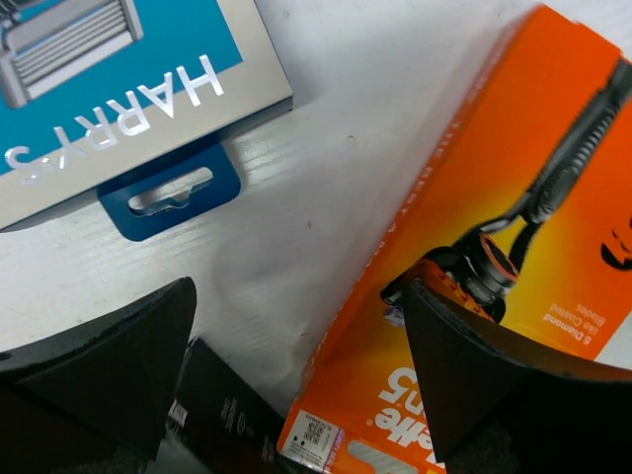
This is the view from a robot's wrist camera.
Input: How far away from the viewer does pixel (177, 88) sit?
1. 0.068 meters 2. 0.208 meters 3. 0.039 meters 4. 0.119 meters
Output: 4
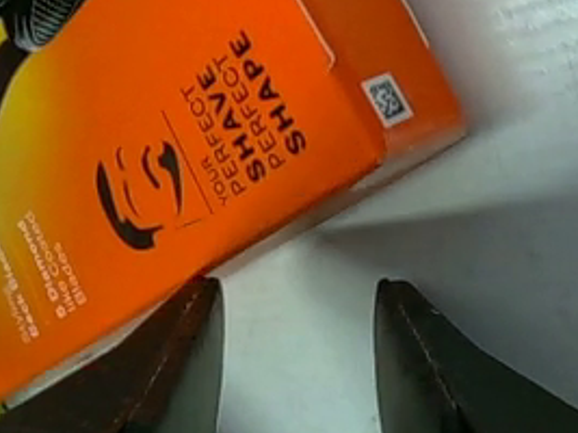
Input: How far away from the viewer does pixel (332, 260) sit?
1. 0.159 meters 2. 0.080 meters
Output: 1
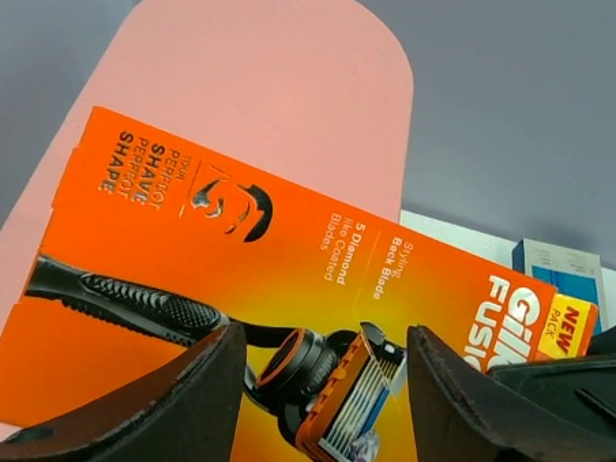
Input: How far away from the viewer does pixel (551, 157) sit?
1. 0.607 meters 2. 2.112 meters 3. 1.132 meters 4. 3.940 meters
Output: 1
